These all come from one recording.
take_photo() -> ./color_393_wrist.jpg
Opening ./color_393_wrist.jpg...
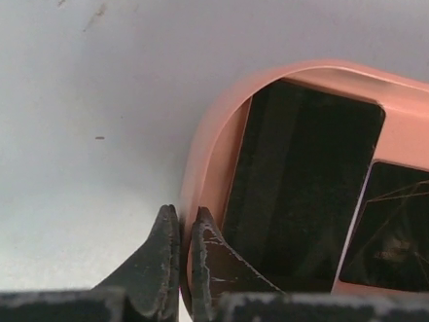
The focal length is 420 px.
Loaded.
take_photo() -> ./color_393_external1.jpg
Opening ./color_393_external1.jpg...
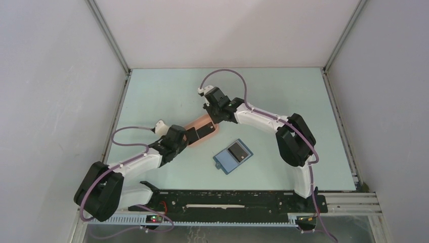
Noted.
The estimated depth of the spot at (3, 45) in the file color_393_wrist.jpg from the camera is 13.0 centimetres.
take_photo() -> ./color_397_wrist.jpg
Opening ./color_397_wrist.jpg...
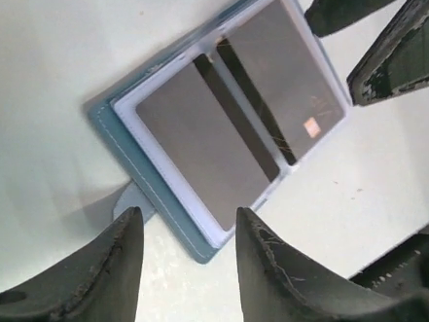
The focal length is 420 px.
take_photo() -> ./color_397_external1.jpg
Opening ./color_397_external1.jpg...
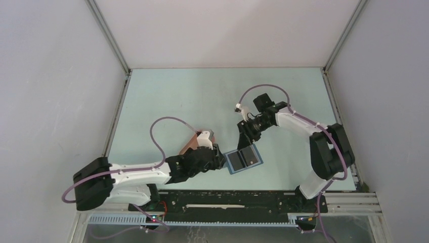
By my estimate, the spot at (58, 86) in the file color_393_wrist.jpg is 14.1 centimetres from the camera.
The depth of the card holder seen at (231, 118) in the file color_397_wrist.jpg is 23.6 centimetres.
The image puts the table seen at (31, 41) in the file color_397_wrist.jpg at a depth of 18.9 centimetres.
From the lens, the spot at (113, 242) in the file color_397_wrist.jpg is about 10.6 centimetres away.
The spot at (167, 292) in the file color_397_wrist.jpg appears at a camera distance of 22.3 centimetres.
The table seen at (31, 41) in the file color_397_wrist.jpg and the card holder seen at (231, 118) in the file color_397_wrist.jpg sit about 11.0 centimetres from each other.
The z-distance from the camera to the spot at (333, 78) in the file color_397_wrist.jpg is 27.3 centimetres.
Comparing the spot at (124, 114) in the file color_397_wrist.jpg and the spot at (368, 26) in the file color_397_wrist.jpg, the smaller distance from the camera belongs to the spot at (124, 114) in the file color_397_wrist.jpg.
